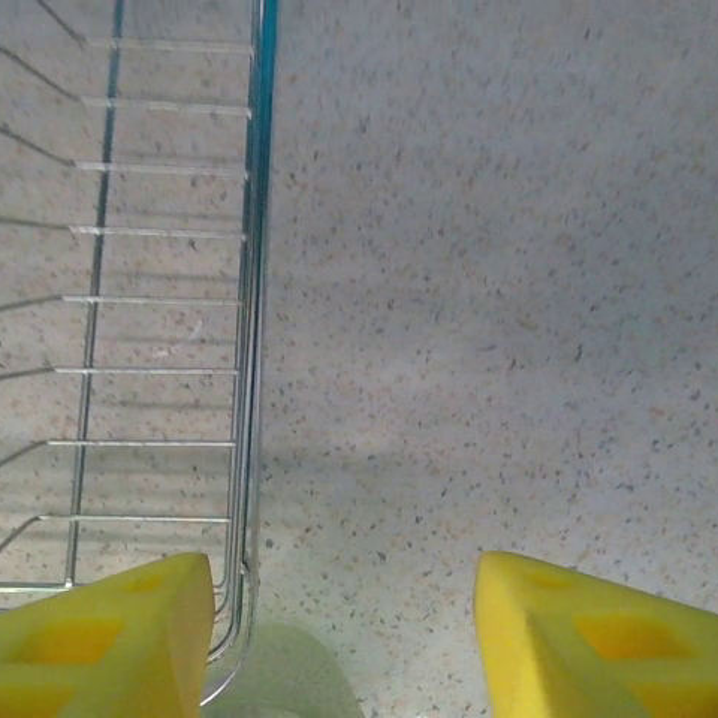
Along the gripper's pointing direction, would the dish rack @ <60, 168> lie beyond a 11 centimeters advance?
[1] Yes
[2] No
1
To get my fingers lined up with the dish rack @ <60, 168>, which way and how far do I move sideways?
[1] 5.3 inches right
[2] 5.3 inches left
2
